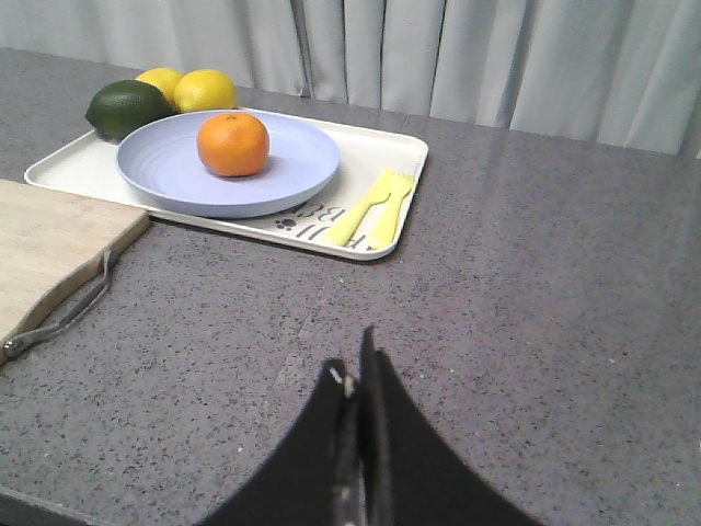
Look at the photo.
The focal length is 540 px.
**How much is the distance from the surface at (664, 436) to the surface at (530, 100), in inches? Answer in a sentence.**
The straight-line distance between the surface at (664, 436) and the surface at (530, 100) is 19.2 inches.

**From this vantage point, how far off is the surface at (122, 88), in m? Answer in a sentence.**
The depth of the surface at (122, 88) is 0.594 meters.

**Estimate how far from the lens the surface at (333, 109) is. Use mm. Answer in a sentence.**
The camera is separated from the surface at (333, 109) by 761 millimeters.

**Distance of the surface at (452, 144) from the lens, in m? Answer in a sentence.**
The distance between the lens and the surface at (452, 144) is 0.688 meters.

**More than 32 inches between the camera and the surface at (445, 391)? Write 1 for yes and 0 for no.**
0

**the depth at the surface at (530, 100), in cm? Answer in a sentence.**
The distance from the camera to the surface at (530, 100) is 71.3 centimeters.

